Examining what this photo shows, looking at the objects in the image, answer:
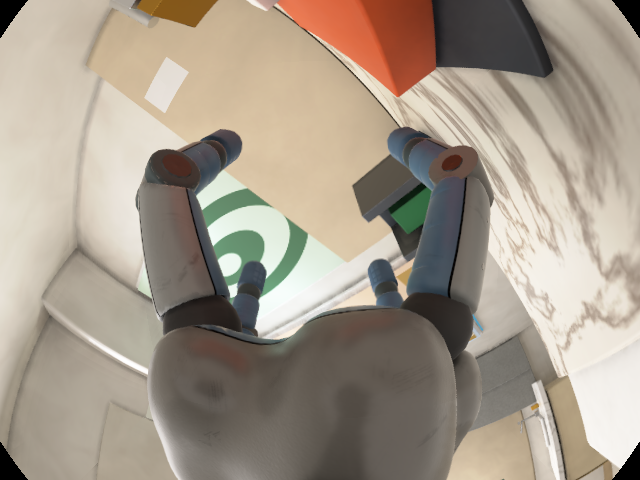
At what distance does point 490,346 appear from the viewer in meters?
2.376

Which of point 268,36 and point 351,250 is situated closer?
point 268,36

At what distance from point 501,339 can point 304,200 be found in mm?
3383

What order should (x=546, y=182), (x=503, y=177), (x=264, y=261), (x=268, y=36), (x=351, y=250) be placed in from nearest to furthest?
(x=546, y=182) → (x=503, y=177) → (x=268, y=36) → (x=351, y=250) → (x=264, y=261)

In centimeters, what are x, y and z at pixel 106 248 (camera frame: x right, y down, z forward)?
(-143.1, 5.7, 105.1)

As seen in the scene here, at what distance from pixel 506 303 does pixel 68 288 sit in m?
3.610

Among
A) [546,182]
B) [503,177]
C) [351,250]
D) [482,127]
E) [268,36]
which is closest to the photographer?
[546,182]

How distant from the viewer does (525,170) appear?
123mm

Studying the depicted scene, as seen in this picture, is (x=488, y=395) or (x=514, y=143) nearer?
(x=514, y=143)

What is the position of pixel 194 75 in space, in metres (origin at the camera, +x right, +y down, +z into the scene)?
(-0.369, -0.484, 0.475)

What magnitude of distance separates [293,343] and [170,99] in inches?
31.62

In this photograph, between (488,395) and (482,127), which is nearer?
(482,127)

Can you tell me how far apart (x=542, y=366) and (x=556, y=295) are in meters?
3.588

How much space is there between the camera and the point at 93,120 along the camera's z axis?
566 mm

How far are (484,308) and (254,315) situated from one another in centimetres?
215.6

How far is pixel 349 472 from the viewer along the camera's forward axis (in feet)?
0.062

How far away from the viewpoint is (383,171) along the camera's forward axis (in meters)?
0.401

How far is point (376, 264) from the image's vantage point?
18.1cm

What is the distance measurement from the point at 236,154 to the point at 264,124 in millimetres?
578

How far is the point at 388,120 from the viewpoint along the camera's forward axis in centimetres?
59.6

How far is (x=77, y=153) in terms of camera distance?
61.4cm

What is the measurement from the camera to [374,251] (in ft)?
3.622

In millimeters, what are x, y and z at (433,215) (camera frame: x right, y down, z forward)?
(35, -7, 63)
